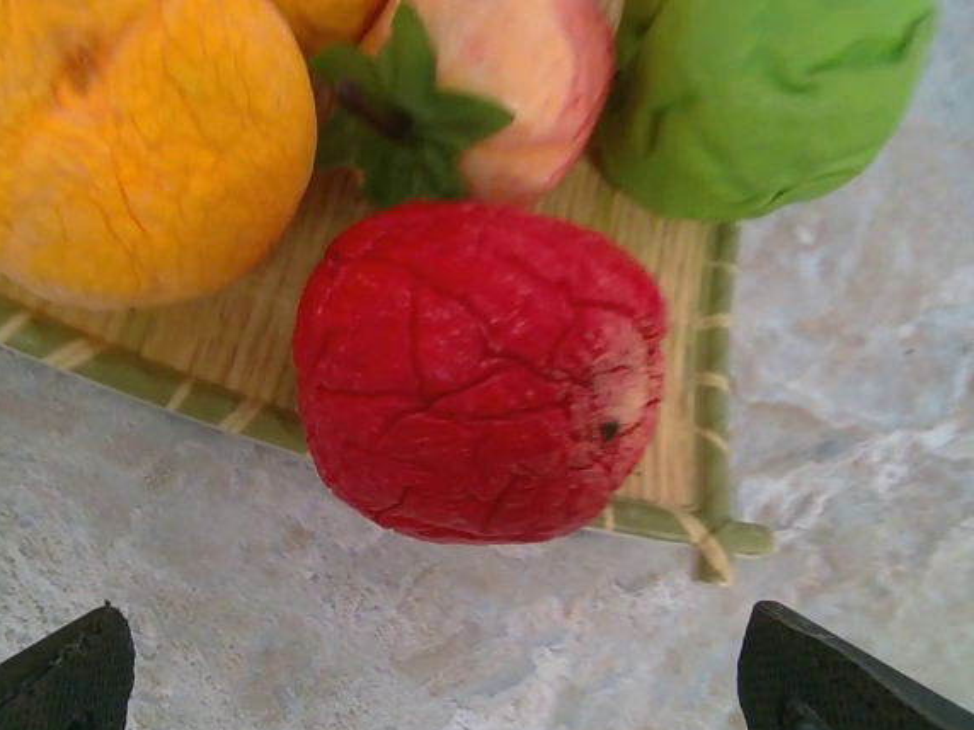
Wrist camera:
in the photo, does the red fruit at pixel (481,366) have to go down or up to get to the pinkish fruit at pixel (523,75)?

Up.

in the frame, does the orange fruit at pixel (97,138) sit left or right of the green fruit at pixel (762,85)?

Left.

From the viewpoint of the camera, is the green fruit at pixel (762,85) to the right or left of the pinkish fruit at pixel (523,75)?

Right.

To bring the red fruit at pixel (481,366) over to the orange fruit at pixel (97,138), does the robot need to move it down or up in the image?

Up.

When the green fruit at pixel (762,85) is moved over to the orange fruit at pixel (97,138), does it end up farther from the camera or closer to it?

Closer.

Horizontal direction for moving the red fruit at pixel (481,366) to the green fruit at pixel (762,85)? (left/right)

Right.

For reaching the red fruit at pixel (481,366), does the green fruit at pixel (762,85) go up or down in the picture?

Down.

